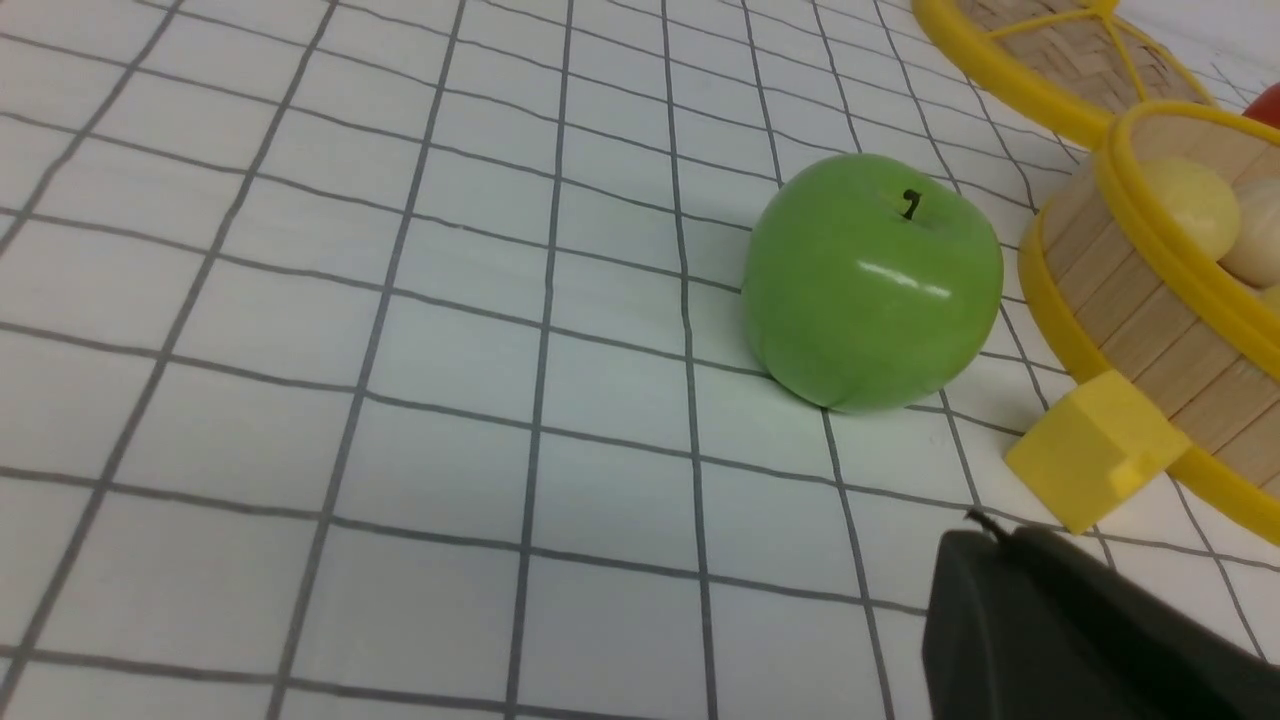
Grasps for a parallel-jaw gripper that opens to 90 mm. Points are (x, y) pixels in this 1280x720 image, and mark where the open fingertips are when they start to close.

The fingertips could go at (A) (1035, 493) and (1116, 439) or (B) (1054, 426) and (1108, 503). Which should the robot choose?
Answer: A

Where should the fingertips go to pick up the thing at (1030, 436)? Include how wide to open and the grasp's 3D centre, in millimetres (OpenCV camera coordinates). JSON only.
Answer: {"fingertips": [[1025, 385], [1142, 552]], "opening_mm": 68, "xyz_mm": [147, 31, 306]}

